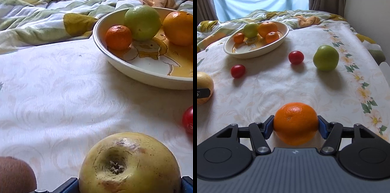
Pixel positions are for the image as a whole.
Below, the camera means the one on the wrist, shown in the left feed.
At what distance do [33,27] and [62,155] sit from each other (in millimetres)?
586

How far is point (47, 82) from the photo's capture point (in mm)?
263

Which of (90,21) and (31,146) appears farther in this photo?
(90,21)

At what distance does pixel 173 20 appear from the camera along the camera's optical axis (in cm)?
28.3

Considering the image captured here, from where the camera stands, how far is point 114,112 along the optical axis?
0.223m

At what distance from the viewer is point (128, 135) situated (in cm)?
13.0

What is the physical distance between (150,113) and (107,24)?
15.3 centimetres

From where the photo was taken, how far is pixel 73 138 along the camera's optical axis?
202 mm

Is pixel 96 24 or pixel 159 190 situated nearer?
pixel 159 190

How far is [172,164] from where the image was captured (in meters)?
0.117

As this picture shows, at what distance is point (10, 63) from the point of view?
298mm

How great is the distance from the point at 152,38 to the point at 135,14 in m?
0.051

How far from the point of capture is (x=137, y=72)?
220 mm

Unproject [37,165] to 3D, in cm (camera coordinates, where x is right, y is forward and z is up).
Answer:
(-5.3, 18.4, -5.8)

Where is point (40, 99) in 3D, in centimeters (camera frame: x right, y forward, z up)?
(-6.2, 24.2, -0.2)

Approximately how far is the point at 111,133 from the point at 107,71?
93mm

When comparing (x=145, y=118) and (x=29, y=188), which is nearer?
(x=29, y=188)
